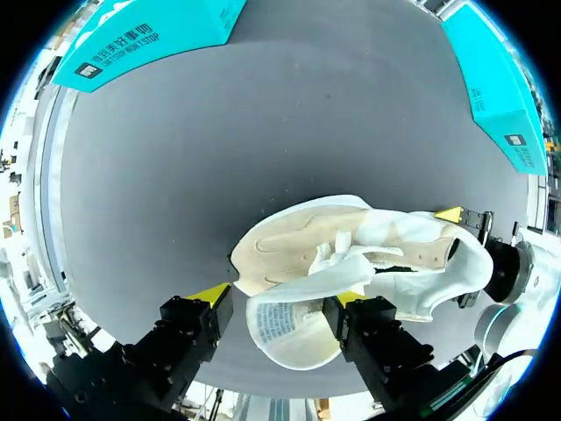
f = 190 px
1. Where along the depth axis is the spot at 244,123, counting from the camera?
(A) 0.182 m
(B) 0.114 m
A
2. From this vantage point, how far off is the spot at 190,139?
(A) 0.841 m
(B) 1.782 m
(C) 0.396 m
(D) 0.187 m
D
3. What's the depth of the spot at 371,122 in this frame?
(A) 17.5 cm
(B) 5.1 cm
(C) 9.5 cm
A
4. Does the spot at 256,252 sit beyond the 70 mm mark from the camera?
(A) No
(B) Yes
B
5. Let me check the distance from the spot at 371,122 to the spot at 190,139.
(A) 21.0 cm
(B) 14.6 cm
A
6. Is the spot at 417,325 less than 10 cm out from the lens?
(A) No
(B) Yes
A
